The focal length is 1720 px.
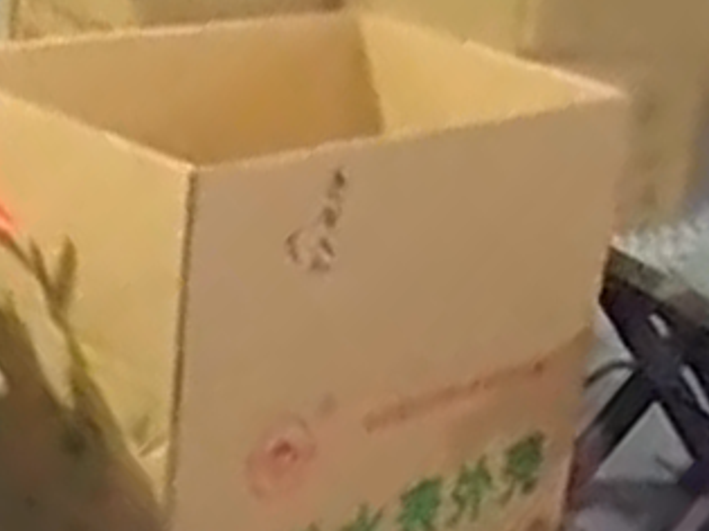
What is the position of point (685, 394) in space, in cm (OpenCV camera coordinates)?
(25.2, 9.9, 131.7)

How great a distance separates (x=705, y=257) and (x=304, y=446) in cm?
46.8

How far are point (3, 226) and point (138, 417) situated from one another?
14.2cm

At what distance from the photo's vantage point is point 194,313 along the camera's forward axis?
939 millimetres

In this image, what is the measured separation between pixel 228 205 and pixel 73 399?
0.17 meters

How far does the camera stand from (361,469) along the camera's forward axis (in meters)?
1.07

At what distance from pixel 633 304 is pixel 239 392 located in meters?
0.41

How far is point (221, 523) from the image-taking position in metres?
0.99

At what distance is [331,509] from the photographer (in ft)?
3.51

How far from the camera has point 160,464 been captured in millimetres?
971

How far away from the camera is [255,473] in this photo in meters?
1.01

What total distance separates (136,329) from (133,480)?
0.296 ft

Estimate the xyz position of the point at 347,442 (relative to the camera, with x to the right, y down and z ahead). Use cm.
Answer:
(-0.4, 10.8, 105.3)

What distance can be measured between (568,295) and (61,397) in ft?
1.26

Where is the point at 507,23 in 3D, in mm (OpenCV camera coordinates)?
(179, -283, 2023)

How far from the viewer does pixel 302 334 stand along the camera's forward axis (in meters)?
0.99

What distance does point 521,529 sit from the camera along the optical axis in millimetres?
1231

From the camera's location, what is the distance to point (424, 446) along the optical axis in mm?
1114
